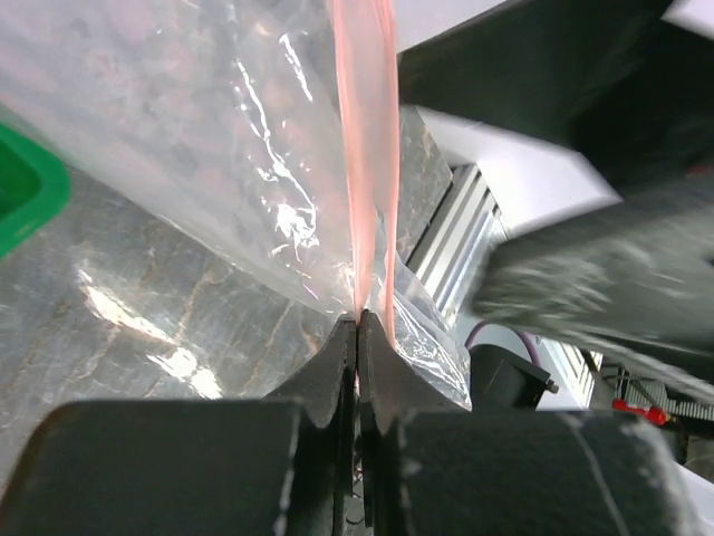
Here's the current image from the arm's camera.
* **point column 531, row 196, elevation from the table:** 0.05 m.
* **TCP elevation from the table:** 0.19 m.
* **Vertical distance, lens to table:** 0.30 m.
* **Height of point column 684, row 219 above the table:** 0.29 m.
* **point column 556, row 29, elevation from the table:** 0.25 m.
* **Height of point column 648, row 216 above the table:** 0.28 m.
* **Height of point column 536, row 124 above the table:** 0.23 m.
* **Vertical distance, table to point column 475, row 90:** 0.23 m.
